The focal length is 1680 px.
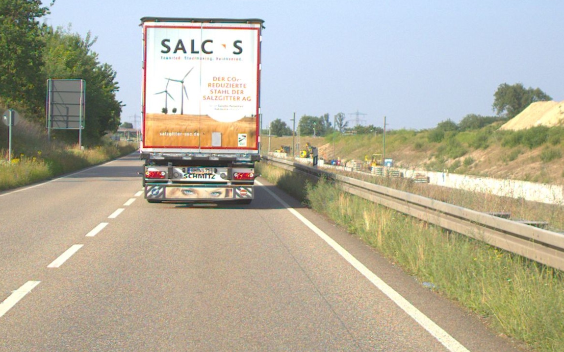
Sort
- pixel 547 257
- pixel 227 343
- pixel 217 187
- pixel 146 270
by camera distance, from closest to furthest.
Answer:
pixel 227 343 → pixel 547 257 → pixel 146 270 → pixel 217 187

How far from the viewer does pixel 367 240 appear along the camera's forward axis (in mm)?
26033

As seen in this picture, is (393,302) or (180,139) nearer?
(393,302)

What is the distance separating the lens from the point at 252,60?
1374 inches

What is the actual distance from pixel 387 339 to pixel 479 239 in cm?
525

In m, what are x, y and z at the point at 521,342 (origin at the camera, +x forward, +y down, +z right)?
(12.71, 1.25, 1.79)

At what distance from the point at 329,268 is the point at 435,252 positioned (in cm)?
185

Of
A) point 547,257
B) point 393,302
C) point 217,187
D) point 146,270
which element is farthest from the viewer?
point 217,187

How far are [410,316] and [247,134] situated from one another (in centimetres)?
2015

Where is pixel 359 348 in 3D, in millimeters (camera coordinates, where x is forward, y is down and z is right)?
(12679, 1290, 582)

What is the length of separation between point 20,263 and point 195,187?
69.3 feet

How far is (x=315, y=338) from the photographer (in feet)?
43.0

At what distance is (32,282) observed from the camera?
58.5 ft

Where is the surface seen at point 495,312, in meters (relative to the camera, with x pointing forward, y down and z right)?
(14.38, 1.15, 1.82)

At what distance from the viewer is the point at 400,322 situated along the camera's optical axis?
14461 mm

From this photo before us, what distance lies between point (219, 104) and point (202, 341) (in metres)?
22.1

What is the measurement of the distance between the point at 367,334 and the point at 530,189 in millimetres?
5246

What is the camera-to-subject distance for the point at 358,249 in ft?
78.1

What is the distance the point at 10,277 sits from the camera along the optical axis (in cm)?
1854

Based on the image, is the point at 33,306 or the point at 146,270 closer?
the point at 33,306

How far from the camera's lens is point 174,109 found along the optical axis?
34.9 m

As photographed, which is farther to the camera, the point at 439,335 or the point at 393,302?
the point at 393,302

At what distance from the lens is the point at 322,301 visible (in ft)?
53.0
